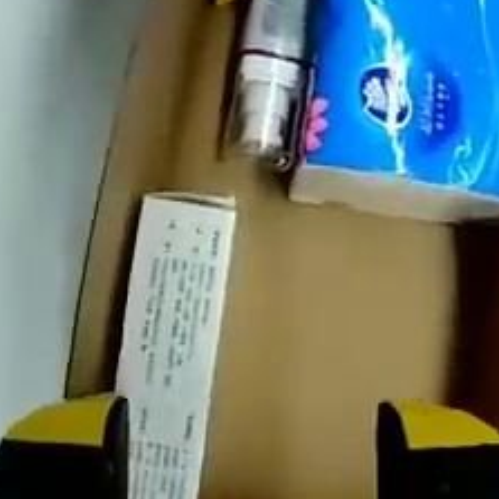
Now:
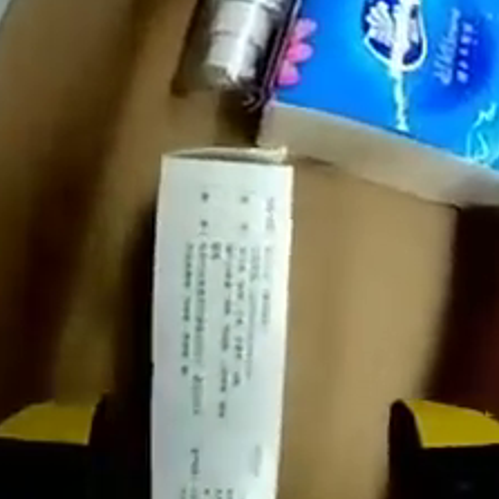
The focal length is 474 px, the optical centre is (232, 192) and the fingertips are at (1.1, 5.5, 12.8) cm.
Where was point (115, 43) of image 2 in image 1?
[169, 127]
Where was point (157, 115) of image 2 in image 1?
[204, 178]
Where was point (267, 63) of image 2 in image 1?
[291, 133]
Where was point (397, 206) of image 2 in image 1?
[405, 230]
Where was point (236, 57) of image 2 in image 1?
[265, 129]
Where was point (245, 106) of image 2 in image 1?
[276, 167]
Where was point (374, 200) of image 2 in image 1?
[387, 228]
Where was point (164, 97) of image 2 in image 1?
[209, 164]
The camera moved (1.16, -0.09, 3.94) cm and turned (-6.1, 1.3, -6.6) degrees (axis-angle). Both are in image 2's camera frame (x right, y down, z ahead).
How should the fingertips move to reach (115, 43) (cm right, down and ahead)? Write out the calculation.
Same point in image 1: (169, 127)
Lens distortion: too large to triangulate
Estimated depth ≈ 14.1 cm
Right of the camera ≈ -3.7 cm
Down from the camera ≈ -4.7 cm
From the fingertips = (right, down, depth) - fingertips = (-3.7, -4.7, 14.1) - (1.1, 5.5, 12.8) = (-4.8, -10.2, 1.3) cm
Is that point where the fingertips would close? no
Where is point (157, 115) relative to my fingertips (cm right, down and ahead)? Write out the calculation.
Same point in image 1: (204, 178)
Lens distortion: small
With the camera's turn undone = (204, 178) rotated by (6.1, -1.3, 6.6) degrees = (198, 123)
Parallax in x = 198 - 157 = 41 px
Pixels from centre = 198 - 232 = -34 px
Depth = (focal length · move right - pixels from centre · move ahead) / parallax = (474 · 1.16 - (-34) · 3.94) / 41 = (549.84 - (-133.96)) / 41 = 683.8 / 41 = 16.7 cm
Right of the camera = (x - centre x) · depth / focal length = (157 - 232) · 16.7 / 474 = -2.6 cm
Down from the camera = (y - centre y) · depth / focal length = (115 - 192) · 16.7 / 474 = -2.7 cm
From the fingertips = (right, down, depth) - fingertips = (-2.6, -2.7, 16.7) - (1.1, 5.5, 12.8) = (-3.7, -8.2, 3.9) cm
Is that point where the fingertips would close? no
